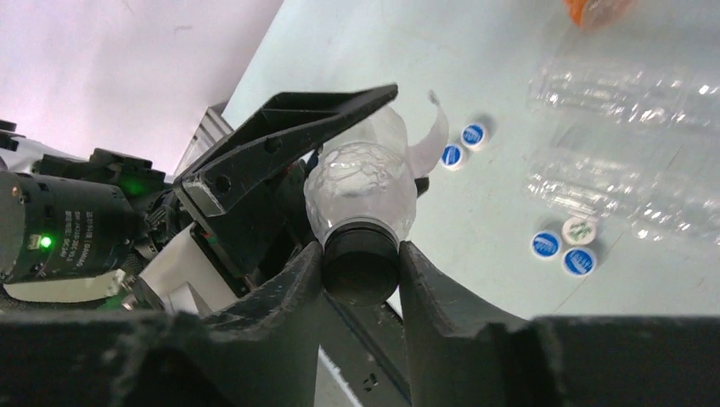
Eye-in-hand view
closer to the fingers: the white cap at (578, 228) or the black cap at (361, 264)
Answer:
It would be the black cap.
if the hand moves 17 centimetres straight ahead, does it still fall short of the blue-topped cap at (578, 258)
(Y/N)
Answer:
N.
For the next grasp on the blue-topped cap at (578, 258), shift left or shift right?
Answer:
The answer is right.
